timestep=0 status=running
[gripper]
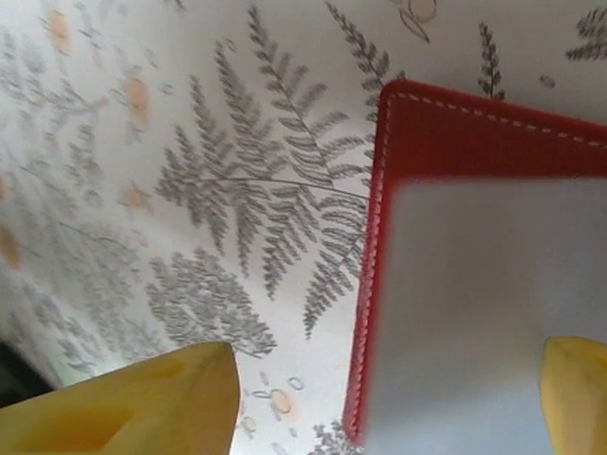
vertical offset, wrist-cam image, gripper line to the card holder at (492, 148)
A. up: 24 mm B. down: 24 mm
A.
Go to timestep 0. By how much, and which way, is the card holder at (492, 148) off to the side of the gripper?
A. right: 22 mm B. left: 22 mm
A.
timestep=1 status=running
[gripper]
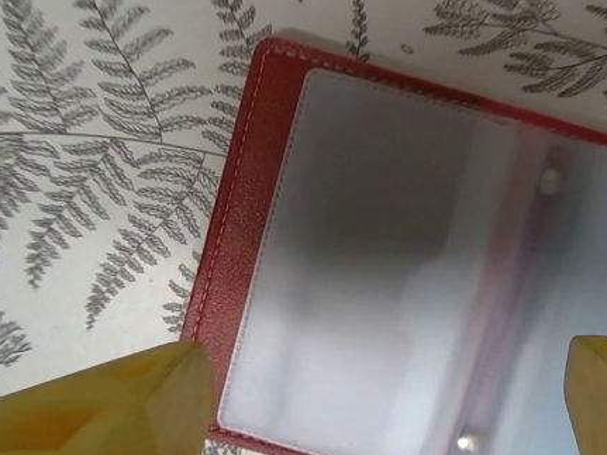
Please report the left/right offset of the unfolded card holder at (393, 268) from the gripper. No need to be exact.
Right: 2 mm
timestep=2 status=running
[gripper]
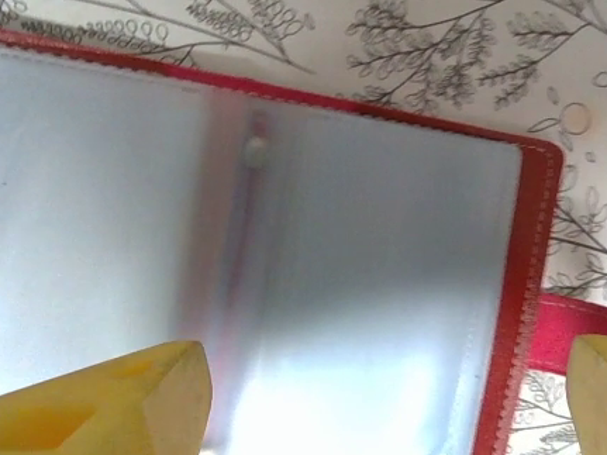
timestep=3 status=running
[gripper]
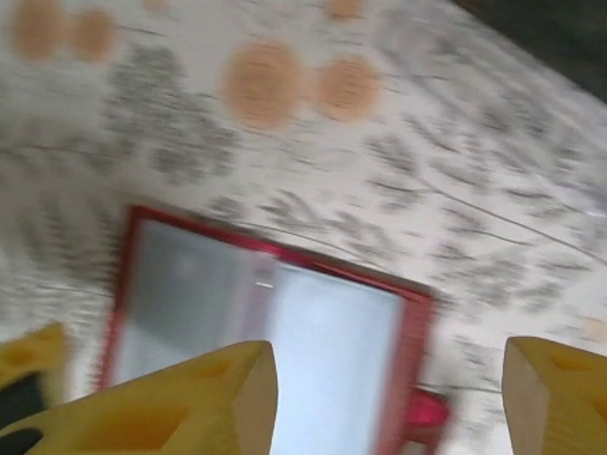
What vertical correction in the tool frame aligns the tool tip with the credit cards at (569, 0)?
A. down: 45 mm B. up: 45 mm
B.
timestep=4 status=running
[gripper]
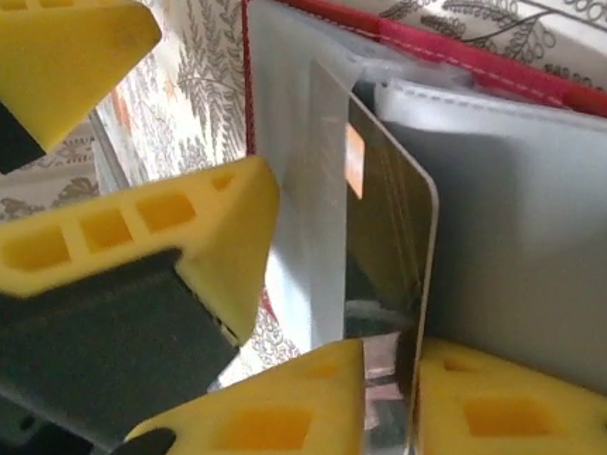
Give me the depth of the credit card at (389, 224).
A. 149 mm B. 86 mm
B.
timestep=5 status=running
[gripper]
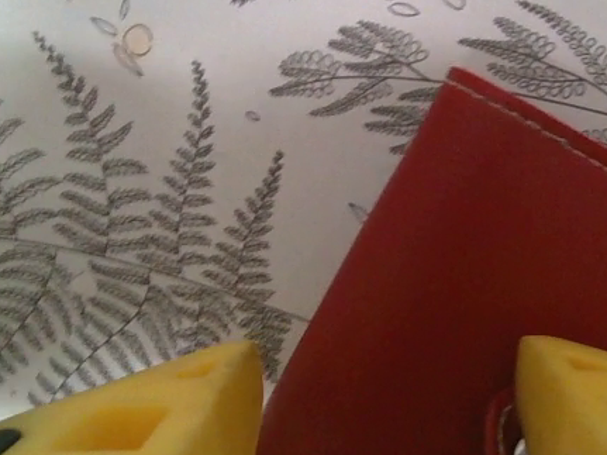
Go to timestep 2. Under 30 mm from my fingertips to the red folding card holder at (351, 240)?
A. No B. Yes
A.
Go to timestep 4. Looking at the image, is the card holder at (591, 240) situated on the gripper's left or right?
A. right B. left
A.
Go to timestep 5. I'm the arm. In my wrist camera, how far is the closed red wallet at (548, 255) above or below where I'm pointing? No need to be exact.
Up: 19 mm
